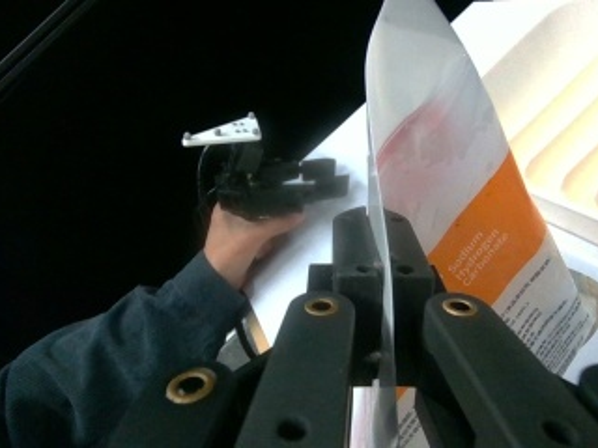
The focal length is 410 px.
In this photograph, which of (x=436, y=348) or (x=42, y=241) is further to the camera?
(x=42, y=241)

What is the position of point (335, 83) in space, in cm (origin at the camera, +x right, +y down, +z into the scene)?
(9.9, -37.7, 107.9)

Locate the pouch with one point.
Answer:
(468, 187)

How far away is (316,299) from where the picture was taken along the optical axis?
0.247 ft

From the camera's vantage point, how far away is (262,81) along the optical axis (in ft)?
3.353

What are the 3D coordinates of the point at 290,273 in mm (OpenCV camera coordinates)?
(-8, 53, 434)

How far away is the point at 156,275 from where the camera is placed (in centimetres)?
117.4

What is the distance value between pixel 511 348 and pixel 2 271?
1.277 meters

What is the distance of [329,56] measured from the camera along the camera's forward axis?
104.4 centimetres

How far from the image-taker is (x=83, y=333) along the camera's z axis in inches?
17.51

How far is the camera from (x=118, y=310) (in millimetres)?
446

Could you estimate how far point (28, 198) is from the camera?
39.71 inches

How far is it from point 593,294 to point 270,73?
92.5cm

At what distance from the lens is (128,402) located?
0.426 meters

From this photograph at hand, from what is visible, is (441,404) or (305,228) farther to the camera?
(305,228)

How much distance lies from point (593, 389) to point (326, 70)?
3.574ft

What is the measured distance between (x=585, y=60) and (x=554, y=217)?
124mm

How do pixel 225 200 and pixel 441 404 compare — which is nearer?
pixel 441 404
